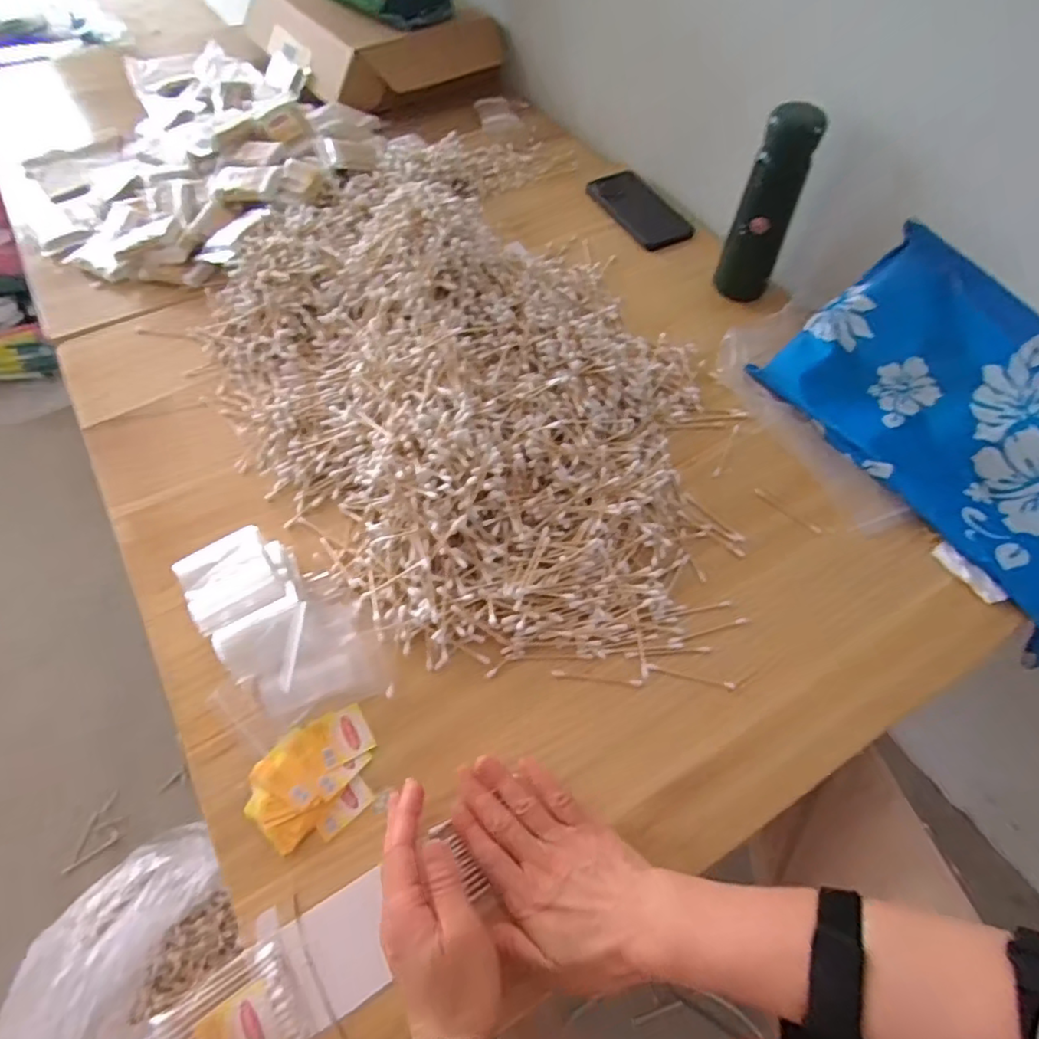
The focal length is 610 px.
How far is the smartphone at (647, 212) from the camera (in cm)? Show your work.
Opposite edges: (605, 176), (675, 244)
Real size parallel to the image plane: about 12.4 cm
Apparent size = sqrt((675 - 605)^2 + (244 - 176)^2) = 98 px
Depth = focal length * real size / apparent size = 610 * 12.4 / 98 = 77.2 cm
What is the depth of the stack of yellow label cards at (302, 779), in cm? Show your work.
Opposite edges: (259, 830), (371, 730)
Real size parallel to the image plane: about 10.6 cm
Apparent size = sqrt((371 - 259)^2 + (830 - 730)^2) = 150 px
Depth = focal length * real size / apparent size = 610 * 10.6 / 150 = 43.1 cm
